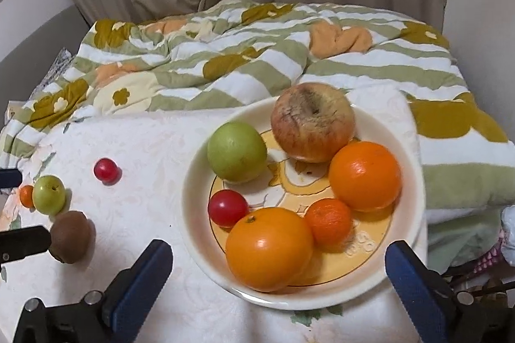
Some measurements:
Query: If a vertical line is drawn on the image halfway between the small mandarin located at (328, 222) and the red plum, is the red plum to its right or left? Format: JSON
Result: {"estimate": "left"}
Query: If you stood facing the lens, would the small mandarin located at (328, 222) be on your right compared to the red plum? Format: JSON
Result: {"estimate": "no"}
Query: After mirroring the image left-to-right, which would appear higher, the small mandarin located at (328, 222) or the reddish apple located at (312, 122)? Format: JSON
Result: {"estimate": "the reddish apple"}
